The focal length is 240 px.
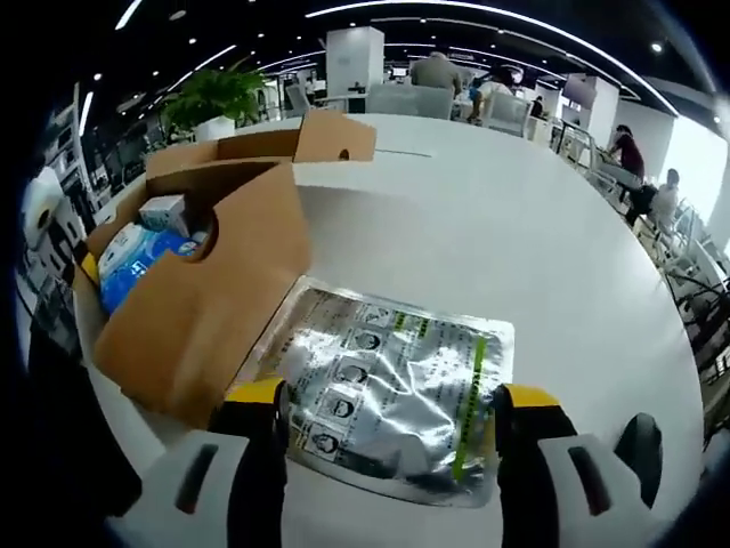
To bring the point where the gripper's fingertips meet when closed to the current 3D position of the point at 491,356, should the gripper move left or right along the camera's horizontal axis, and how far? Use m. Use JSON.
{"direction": "right", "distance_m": 0.058}

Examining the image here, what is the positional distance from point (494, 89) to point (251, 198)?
8.595ft

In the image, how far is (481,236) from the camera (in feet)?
0.749

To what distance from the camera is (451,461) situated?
0.093 meters

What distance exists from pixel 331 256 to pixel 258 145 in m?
0.248

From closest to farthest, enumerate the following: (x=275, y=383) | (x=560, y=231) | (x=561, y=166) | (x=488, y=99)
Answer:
(x=275, y=383), (x=560, y=231), (x=561, y=166), (x=488, y=99)

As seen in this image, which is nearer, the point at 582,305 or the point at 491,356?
the point at 491,356

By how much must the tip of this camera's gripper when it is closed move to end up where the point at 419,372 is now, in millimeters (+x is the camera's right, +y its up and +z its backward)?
(9, 1, -4)

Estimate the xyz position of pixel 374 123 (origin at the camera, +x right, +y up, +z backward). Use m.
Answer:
(-0.030, 0.519, -0.680)

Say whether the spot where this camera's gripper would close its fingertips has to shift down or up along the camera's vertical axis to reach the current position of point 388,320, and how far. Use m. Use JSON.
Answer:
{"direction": "up", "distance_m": 0.029}

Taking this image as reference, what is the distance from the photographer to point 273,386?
0.089m

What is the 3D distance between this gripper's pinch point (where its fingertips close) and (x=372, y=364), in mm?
20

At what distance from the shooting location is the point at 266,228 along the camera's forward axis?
0.128 m

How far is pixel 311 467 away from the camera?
0.091m

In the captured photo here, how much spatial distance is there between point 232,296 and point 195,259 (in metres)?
0.032

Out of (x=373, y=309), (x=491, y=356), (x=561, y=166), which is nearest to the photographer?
(x=491, y=356)

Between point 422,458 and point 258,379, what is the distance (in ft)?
0.341

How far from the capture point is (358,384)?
0.412 feet

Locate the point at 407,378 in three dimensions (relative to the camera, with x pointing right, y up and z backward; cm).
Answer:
(1.4, -5.6, -12.9)

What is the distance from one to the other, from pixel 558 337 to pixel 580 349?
24mm

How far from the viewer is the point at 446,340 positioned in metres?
0.147

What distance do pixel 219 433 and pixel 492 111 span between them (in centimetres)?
263.4

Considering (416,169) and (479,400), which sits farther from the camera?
(416,169)

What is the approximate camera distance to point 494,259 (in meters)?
0.205

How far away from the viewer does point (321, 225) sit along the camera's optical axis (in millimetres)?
240

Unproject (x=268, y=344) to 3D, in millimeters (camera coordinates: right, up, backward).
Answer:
(-76, -42, -141)

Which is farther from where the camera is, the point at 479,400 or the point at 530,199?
the point at 530,199
